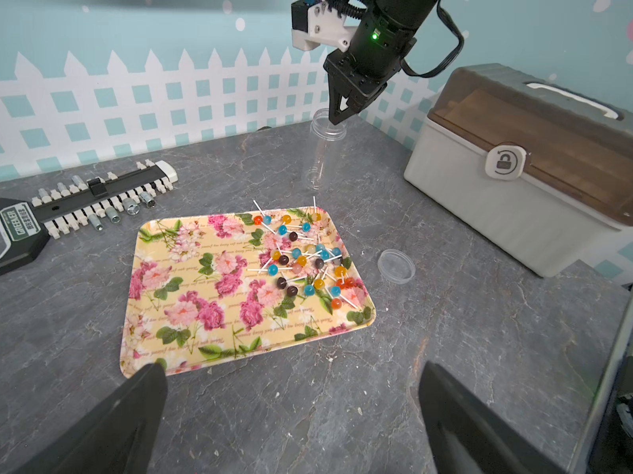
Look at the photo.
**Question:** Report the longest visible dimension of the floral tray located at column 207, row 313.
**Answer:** around 0.299 m

